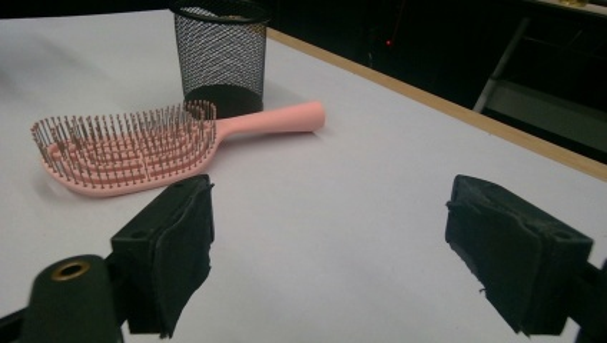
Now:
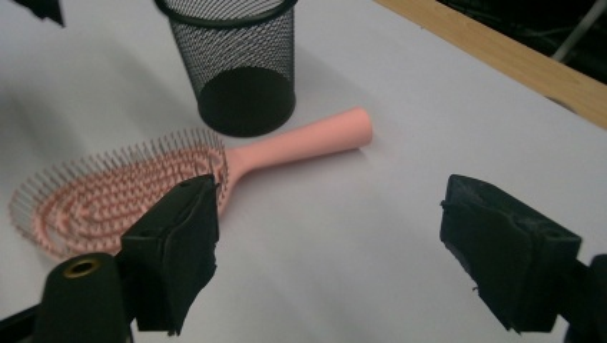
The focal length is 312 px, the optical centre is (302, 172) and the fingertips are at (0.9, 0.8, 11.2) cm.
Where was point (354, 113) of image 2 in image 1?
[310, 103]
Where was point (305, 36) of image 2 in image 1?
[270, 72]
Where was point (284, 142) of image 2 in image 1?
[258, 117]
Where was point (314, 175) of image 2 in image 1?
[281, 146]
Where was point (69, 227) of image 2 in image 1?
[76, 162]
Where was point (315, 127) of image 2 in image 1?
[281, 111]
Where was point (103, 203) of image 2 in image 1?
[105, 150]
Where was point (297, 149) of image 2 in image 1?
[268, 122]
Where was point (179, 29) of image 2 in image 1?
[179, 21]
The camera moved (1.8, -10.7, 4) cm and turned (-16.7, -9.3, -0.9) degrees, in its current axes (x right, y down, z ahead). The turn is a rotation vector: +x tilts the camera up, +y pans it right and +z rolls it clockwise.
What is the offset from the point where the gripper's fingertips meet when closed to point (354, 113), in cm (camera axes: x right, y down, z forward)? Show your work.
Match in image 1: (310, 103)
Lens distortion: small
Without the rotation = (310, 103) rotated by (16.7, 9.3, 0.9) degrees = (368, -4)
Shift in y = -4 − 113 = -117 px
Pixels from centre = -4 − 172 = -176 px
Depth = (focal length × move down − pixels from centre × move ahead) / shift = (312 × (-10.7) − (-176) × 4) / (-117) = (-3338.4 − (-704)) / (-117) = -2634.4 / (-117) = 22.5 cm
Right of the camera = (x − centre x) × depth / focal length = (354 − 302) × 22.5 / 312 = 3.8 cm
Down from the camera = (y − centre y) × depth / focal length = (113 − 172) × 22.5 / 312 = -4.3 cm
Offset = (right, down, depth) − fingertips = (3.8, -4.3, 22.5) − (0.9, 0.8, 11.2) = (2.9, -5.1, 11.3) cm
Would closing now pinch that exact spot? no
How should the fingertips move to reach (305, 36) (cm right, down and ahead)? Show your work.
Match in image 1: (270, 72)
Lens distortion: small
Without the rotation = (270, 72) rotated by (16.7, 9.3, 0.9) degrees = (323, -42)
Shift in y = -42 − 36 = -78 px
Pixels from centre = -42 − 172 = -214 px
Depth = (focal length × move down − pixels from centre × move ahead) / shift = (312 × (-10.7) − (-214) × 4) / (-78) = (-3338.4 − (-856)) / (-78) = -2482.4 / (-78) = 31.8 cm
Right of the camera ≈ 0.4 cm
Down from the camera ≈ -14.0 cm
Offset = (right, down, depth) − fingertips = (0.4, -14.0, 31.8) − (0.9, 0.8, 11.2) = (-0.5, -14.8, 20.6) cm
Would closing now pinch that exact spot? no
